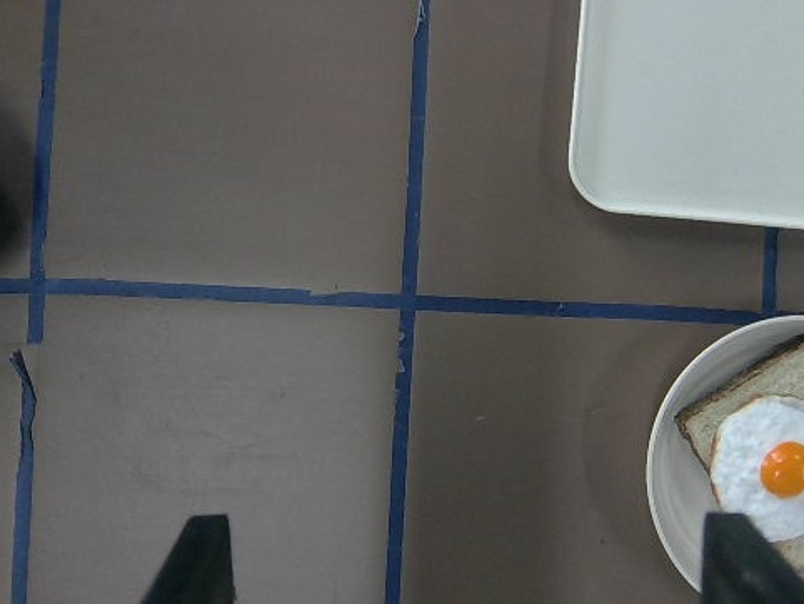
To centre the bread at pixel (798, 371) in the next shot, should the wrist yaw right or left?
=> right
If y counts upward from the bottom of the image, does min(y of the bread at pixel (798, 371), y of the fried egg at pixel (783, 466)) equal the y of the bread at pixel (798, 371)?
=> no
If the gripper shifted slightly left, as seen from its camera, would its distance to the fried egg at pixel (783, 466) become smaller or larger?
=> larger
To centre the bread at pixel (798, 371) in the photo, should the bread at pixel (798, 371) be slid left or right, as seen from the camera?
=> left
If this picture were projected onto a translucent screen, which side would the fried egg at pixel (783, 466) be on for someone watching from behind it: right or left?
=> left
